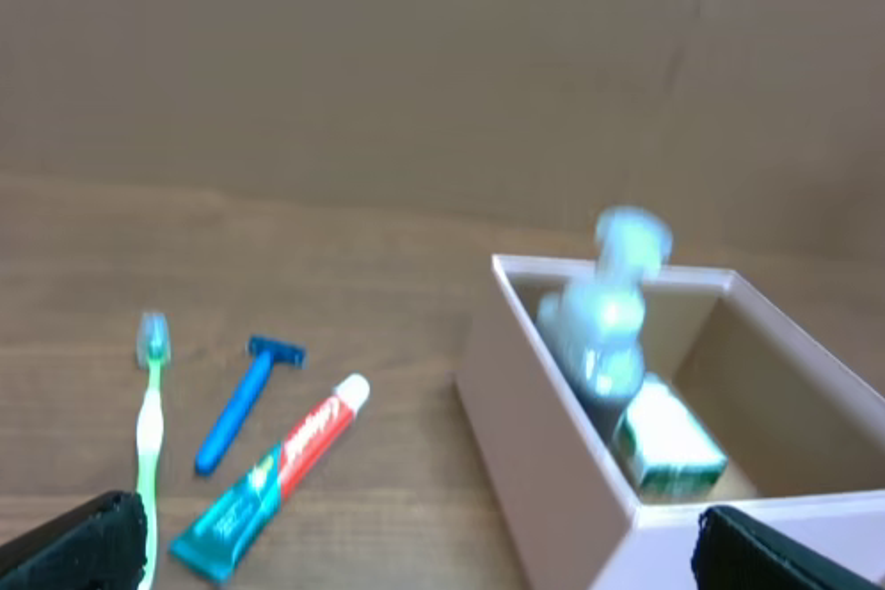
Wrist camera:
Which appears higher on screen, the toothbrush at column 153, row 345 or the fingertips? the toothbrush at column 153, row 345
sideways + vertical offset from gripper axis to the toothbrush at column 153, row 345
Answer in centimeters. 16.4cm left; 9.9cm down
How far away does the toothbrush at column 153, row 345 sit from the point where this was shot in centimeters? 35.9cm
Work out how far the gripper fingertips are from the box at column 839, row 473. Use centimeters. 33.7cm
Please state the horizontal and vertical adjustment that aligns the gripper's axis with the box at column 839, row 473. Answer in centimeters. 24.1cm right; 14.8cm down
